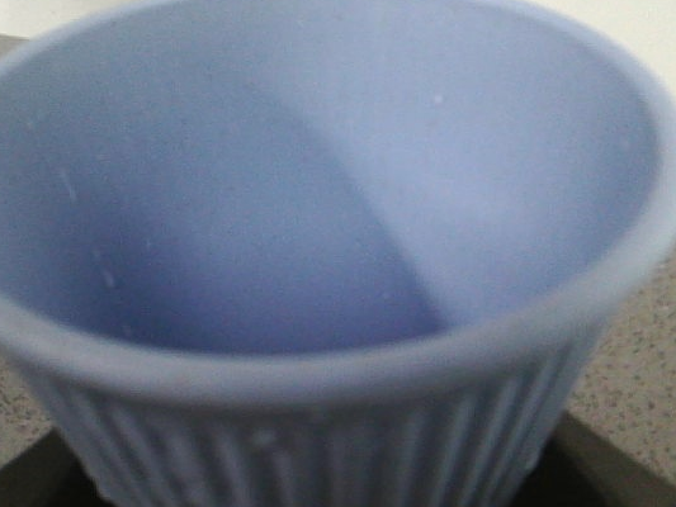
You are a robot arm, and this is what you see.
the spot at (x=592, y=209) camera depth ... 7.7cm
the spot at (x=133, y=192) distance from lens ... 10.4cm
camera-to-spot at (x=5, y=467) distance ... 8.0cm
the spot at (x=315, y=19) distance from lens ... 10.3cm
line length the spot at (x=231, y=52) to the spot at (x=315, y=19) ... 1.5cm
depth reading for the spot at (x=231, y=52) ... 10.4cm
